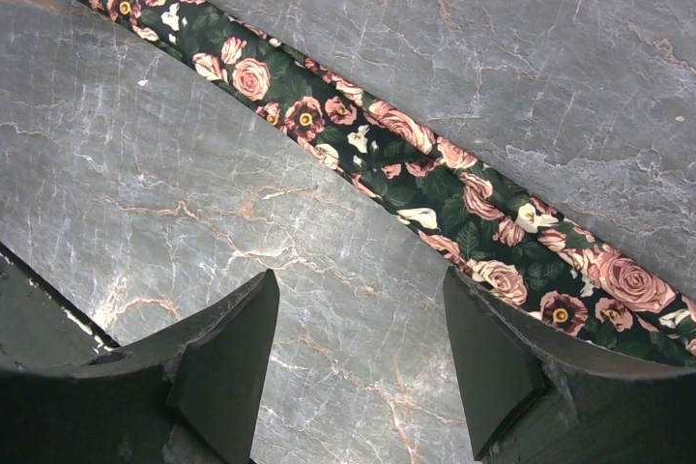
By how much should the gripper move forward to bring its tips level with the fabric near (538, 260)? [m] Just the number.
0.039
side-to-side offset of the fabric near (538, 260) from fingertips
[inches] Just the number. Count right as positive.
+3.5
